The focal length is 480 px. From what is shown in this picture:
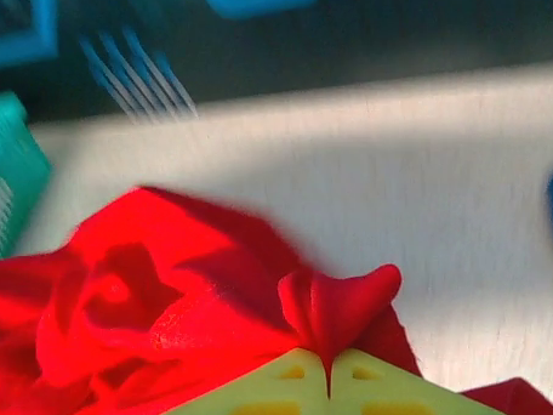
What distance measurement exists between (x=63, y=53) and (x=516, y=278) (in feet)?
1.983

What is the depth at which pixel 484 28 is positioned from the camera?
17.67 inches

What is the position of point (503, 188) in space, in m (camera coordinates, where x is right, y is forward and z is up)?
(0.211, 0.421, 0.017)

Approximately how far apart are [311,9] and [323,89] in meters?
0.110

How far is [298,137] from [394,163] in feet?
0.424

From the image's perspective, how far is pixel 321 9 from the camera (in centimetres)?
48.2

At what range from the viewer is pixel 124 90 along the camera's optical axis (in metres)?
0.677

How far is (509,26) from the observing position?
1.444 ft

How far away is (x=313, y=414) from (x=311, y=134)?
509 millimetres

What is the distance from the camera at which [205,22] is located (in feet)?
1.762

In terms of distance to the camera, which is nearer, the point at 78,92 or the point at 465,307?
the point at 465,307

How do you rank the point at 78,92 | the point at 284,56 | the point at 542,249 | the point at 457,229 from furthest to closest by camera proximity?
the point at 78,92 > the point at 284,56 > the point at 457,229 > the point at 542,249

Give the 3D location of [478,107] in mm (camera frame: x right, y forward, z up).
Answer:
(214, 483, 106)

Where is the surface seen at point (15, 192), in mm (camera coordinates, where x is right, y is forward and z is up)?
(-341, 654, 20)

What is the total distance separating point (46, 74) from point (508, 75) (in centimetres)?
60.7

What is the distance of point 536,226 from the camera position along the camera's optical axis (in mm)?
389

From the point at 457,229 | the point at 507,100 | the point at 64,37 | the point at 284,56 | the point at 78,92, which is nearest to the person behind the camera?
the point at 457,229

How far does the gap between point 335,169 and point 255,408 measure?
0.456 m

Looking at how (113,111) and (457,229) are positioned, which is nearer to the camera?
(457,229)

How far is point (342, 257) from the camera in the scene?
17.82 inches

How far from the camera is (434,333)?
37.9cm

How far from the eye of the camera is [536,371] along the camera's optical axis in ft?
1.093
